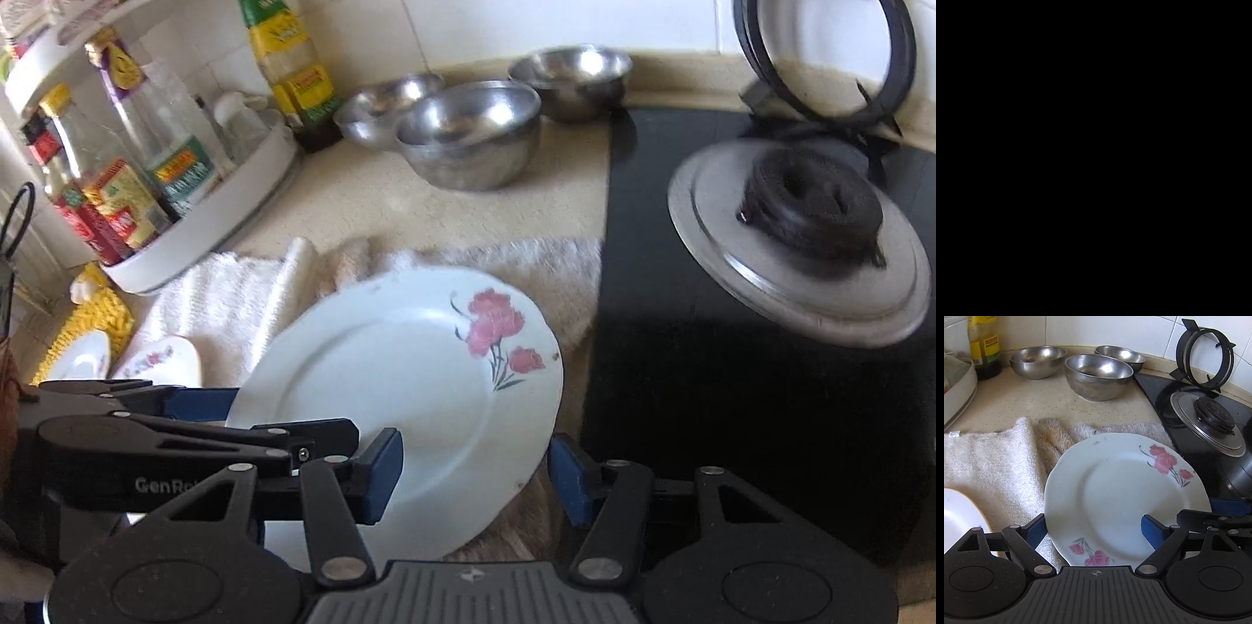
Report the point-to-point distance between the towel near column 979, row 463 and the spot at pixel column 1013, row 502. Answer in centimetres.
Roughly 7.6 centimetres
From where this photo was taken, how far away is the spot at pixel column 1017, row 432, in centimetres?
Roughly 18.6 centimetres
How far does the camera sit from the towel near column 979, row 463, in centimetres?
Roughly 17.7 centimetres
So how far away from us is the spot at pixel column 1099, row 527 in this picture, in centimetres?
Roughly 14.9 centimetres
